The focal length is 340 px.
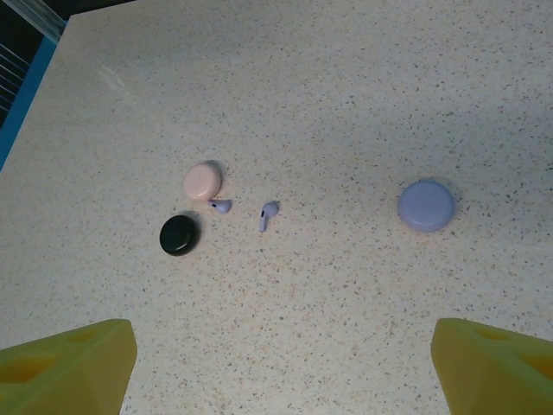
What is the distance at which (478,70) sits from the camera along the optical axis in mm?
354

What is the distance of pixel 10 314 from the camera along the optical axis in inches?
18.28

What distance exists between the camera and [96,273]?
1.434 feet

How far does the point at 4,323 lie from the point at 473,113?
64.2 centimetres

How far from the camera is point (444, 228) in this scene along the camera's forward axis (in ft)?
1.029

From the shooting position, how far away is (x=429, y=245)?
0.313 meters

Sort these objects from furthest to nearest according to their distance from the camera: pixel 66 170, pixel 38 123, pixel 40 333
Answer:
pixel 38 123, pixel 66 170, pixel 40 333

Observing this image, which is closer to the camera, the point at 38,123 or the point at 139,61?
the point at 139,61

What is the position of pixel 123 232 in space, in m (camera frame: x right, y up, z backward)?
(-0.204, -0.028, -0.445)

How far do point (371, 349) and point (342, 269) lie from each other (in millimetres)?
77

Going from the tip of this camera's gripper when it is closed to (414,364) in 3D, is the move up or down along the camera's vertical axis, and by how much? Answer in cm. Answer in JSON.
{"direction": "down", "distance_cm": 9.6}

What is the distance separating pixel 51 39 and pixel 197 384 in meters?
0.773

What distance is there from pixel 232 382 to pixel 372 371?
13.6 cm

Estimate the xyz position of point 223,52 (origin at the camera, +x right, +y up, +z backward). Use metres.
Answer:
(-0.080, 0.234, -0.497)

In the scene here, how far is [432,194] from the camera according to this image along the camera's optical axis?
30.7cm

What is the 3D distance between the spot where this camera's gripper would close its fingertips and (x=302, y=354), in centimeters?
24.8

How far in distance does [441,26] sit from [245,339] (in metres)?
0.412

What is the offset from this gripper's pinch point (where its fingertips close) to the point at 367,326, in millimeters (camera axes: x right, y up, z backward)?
(81, -71, -215)

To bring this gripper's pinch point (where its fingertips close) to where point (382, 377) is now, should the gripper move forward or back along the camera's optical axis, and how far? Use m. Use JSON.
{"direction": "forward", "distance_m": 0.197}

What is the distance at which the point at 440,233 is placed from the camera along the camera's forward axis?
313mm

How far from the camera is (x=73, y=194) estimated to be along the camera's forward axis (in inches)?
19.83

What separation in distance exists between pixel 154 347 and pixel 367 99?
369 mm

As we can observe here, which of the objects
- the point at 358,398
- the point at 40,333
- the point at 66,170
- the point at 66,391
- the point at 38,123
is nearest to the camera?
the point at 66,391

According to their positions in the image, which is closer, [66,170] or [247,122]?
[247,122]

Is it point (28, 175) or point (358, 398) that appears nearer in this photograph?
point (358, 398)

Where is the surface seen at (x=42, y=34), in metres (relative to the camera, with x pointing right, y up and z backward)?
(-0.503, 0.378, -0.717)

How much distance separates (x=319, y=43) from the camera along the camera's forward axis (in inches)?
17.35
